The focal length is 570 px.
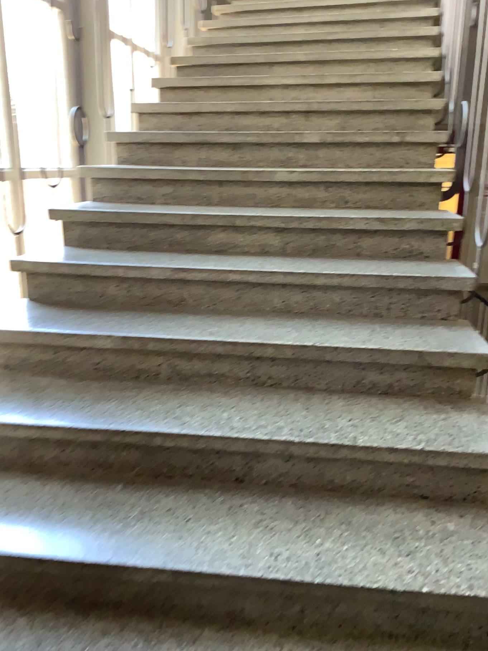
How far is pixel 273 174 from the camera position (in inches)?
99.4

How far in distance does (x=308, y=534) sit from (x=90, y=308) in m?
1.13

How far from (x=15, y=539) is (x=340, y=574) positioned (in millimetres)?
721

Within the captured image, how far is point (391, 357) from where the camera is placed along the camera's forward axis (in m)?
1.67

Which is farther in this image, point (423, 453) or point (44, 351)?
point (44, 351)

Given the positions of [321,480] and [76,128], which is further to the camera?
[76,128]

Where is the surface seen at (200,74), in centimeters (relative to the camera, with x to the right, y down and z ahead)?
(-26, -148, 336)

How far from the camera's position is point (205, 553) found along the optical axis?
4.14 ft

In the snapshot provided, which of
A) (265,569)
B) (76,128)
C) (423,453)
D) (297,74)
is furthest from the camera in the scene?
(297,74)

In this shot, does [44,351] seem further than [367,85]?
No

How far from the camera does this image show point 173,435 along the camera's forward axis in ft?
4.85

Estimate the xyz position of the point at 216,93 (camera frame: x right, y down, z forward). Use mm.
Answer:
(-152, -1290, 3158)

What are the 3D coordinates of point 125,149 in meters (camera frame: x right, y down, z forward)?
(-0.58, -0.85, 2.76)

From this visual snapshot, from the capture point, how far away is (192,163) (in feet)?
8.57

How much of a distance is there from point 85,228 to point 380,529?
5.26 feet

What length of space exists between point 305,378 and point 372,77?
6.76 feet

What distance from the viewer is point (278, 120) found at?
2.87 metres

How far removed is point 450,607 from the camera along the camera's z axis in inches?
46.4

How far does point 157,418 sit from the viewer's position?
5.11 feet

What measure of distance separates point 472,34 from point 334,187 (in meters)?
0.75

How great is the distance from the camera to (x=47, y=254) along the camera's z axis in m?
2.23

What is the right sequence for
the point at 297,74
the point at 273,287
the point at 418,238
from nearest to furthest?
the point at 273,287
the point at 418,238
the point at 297,74

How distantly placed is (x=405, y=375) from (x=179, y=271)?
0.83m
